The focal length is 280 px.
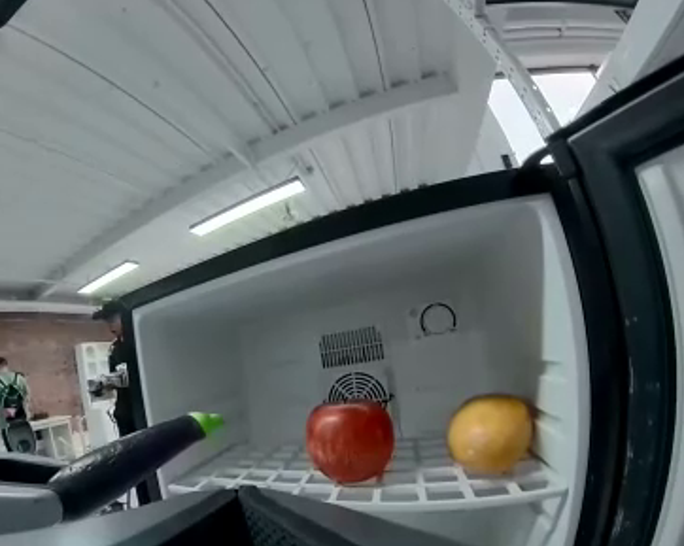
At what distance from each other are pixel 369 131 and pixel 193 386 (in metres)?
2.743

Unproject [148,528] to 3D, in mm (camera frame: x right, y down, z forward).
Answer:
(-47, 67, 43)

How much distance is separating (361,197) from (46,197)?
3.453 meters

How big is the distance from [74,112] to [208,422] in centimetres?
220.1

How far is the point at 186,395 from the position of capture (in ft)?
0.889

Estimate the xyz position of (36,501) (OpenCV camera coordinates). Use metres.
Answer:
(-0.164, 0.124, 0.064)

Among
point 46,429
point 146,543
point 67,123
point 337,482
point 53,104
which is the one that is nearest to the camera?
point 146,543

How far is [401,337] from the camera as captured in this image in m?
0.392

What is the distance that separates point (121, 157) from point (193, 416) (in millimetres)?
2476

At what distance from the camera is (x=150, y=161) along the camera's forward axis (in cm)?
199.9

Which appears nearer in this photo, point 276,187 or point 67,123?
point 67,123

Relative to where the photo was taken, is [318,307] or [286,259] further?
[318,307]

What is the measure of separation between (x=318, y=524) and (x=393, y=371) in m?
0.332

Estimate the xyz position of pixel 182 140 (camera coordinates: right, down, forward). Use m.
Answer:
(-1.134, -1.092, 1.968)

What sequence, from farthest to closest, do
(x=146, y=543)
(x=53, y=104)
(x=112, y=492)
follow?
(x=53, y=104), (x=112, y=492), (x=146, y=543)

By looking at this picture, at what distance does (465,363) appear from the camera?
1.213 feet

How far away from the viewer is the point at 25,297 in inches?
97.26

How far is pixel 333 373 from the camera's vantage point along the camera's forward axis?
39.6 cm

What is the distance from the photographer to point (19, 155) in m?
1.208

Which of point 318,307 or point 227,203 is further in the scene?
point 227,203

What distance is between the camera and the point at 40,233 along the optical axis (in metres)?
1.958

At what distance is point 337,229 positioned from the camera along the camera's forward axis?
0.218 meters

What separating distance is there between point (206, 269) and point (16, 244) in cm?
370.9
